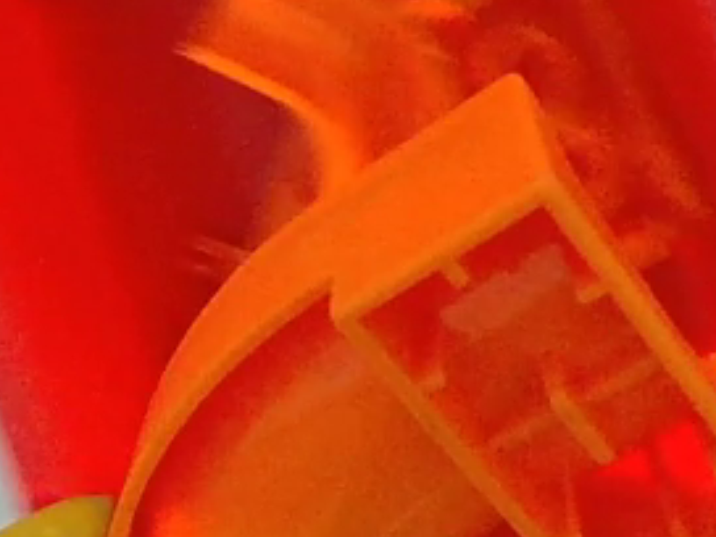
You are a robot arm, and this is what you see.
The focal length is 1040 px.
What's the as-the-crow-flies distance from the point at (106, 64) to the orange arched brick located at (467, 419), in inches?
roughly 6 in

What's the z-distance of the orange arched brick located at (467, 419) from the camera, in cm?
roughly 6 cm

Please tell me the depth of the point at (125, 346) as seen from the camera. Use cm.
roughly 19 cm

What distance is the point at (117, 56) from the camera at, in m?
roughly 0.21 m

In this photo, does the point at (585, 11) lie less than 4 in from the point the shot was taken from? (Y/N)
N

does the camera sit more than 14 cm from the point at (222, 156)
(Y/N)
Y

